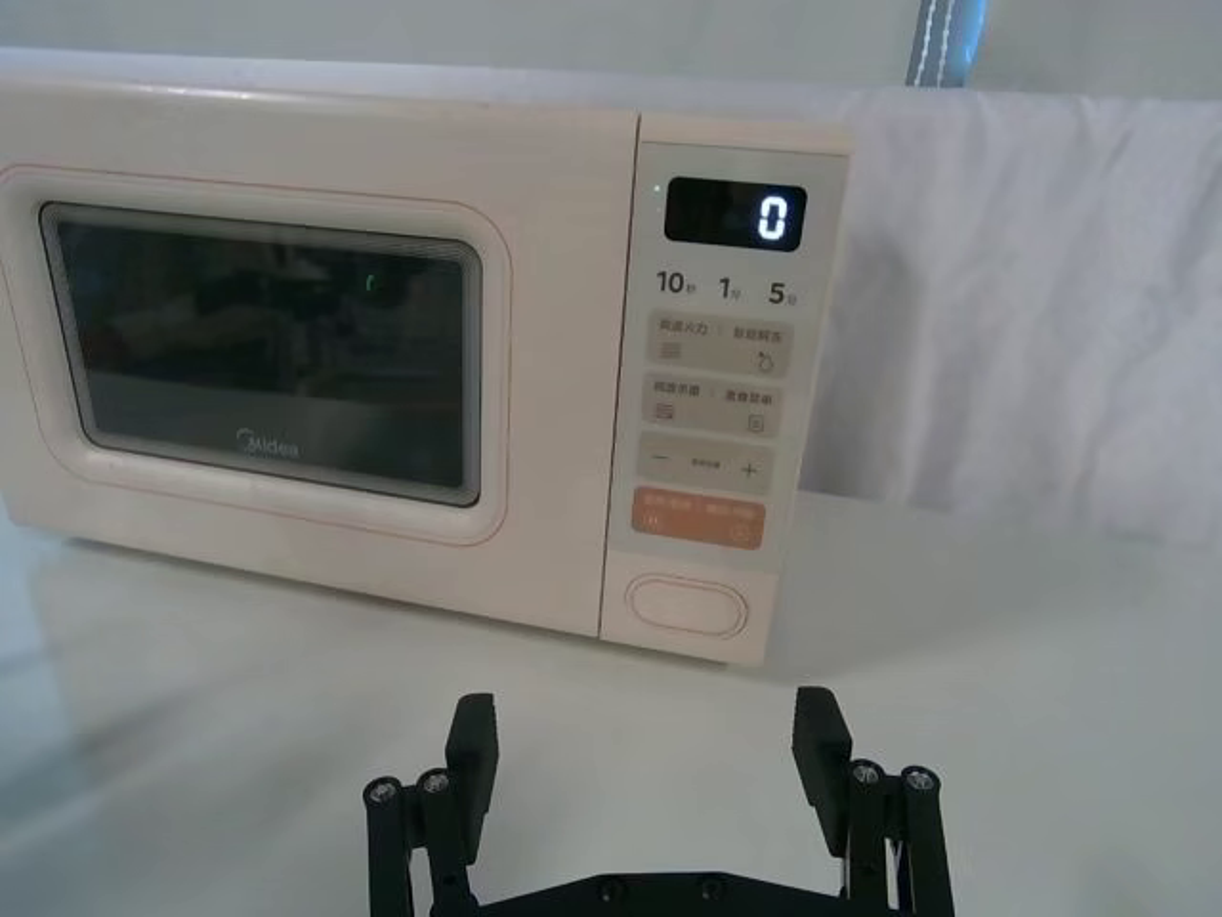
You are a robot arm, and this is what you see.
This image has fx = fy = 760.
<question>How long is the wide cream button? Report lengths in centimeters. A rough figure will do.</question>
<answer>6 centimeters</answer>
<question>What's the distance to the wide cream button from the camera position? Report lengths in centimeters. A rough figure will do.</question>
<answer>36 centimeters</answer>
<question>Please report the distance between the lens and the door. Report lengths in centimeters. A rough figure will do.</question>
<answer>32 centimeters</answer>
